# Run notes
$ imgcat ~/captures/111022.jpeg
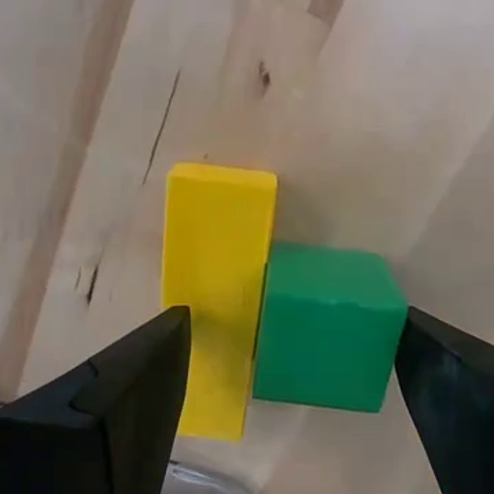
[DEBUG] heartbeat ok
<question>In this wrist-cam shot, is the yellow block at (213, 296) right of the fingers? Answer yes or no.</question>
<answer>no</answer>
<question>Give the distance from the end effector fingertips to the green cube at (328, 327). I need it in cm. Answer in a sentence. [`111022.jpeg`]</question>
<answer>Distance is 1.5 centimetres.</answer>
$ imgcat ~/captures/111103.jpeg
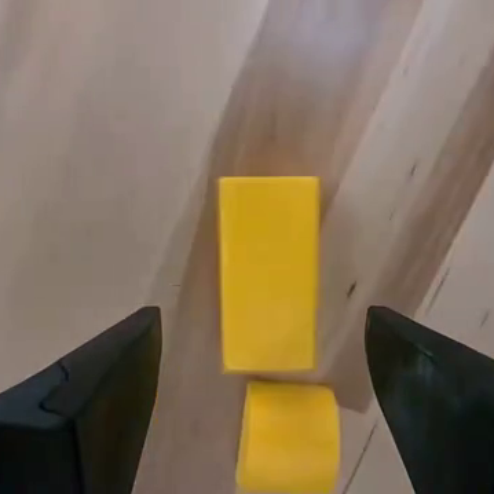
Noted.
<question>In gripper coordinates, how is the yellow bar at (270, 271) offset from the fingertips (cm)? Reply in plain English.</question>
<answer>0.3 centimetres to the right, 0.4 centimetres up and 2.6 centimetres forward, gripper frame.</answer>
